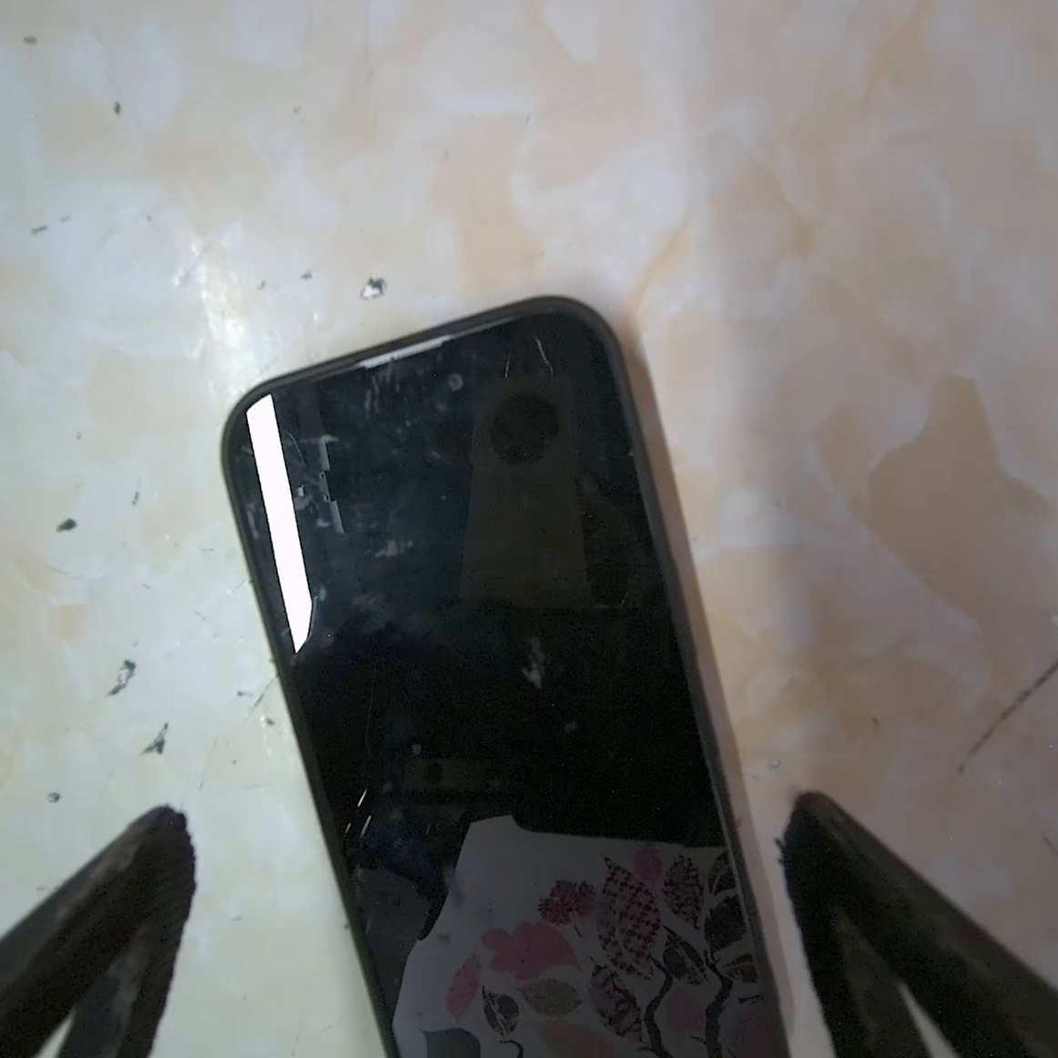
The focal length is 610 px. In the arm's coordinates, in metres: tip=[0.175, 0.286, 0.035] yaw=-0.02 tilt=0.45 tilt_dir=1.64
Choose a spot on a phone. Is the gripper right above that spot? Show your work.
Phone: at (433, 472)
Where the gripper would land: (480, 771)
Gap right in the image ≈ -0.009 m
Gap up in the image ≈ 0.052 m
Image right, in the arm's axes = (cos(yaw), sin(yaw)) = (cos(-0.02), sin(-0.02)) = (1.000, -0.020)
Image up, in the arm's axes = (-sin(yaw), cos(yaw)) = (0.020, 1.000)
Move = gap right · image right + gap up · image up = -0.009 · (1.000, -0.020) + 0.052 · (0.020, 1.000) = (-0.008, 0.052) m
Goal = tip + move = (0.175, 0.286) + (-0.008, 0.052) = (0.167, 0.338) m
Distance to move = √((-0.008)² + 0.052²) = 0.053 m
Lined up (within 0.02 m)? 0.053 ≥ 0.02, so no
